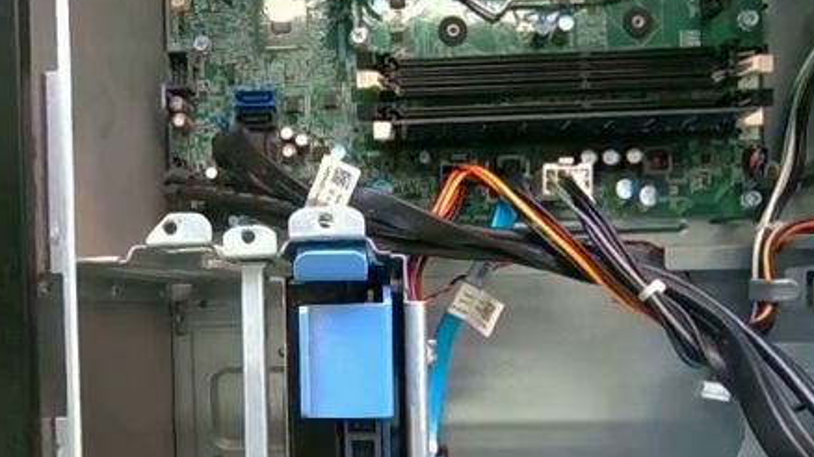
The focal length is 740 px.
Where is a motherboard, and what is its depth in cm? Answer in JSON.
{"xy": [543, 25], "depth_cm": 29.3}
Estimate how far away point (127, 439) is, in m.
0.259
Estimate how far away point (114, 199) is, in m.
0.246
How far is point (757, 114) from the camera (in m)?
0.274
